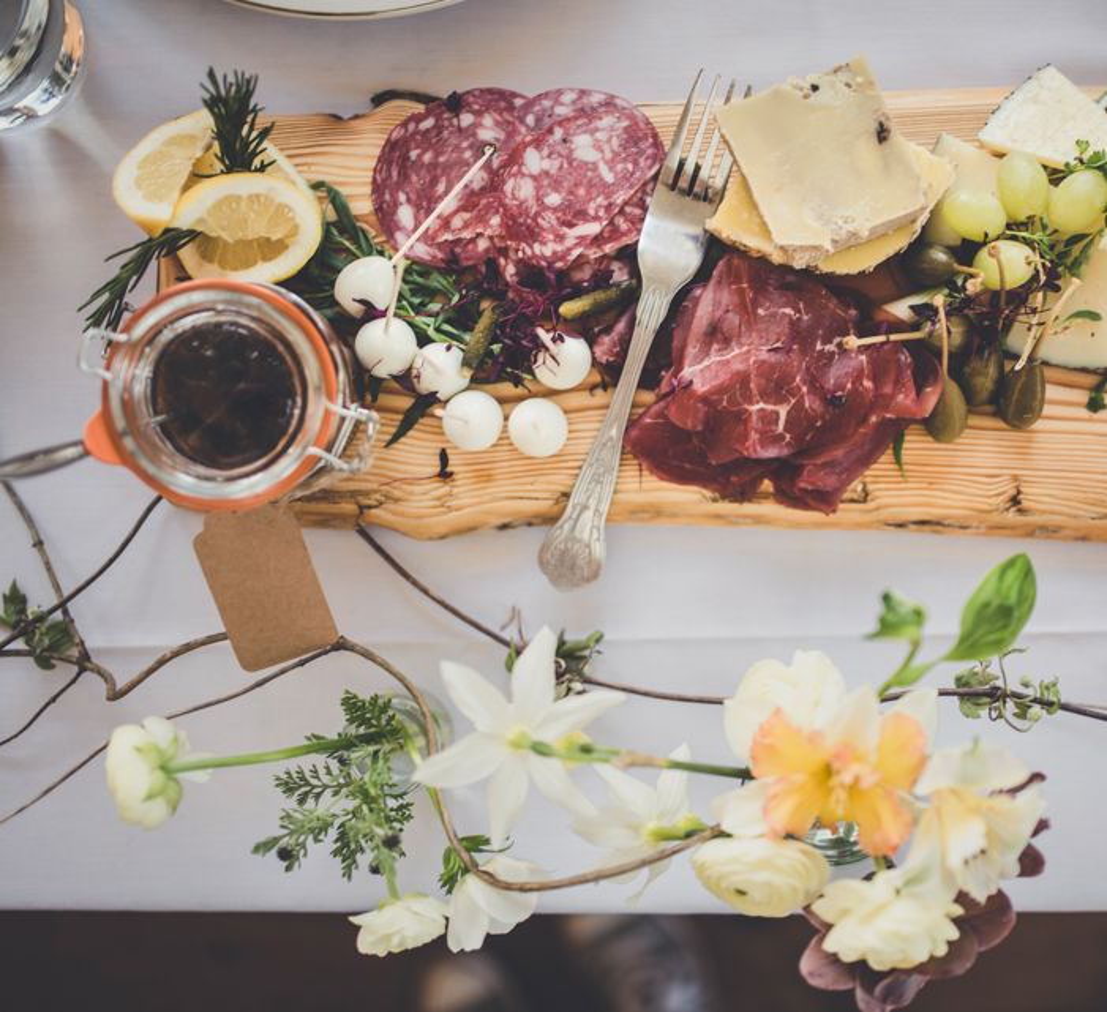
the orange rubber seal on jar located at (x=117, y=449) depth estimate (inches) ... 20.5
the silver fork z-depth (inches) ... 22.9
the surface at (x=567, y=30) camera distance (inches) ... 24.7
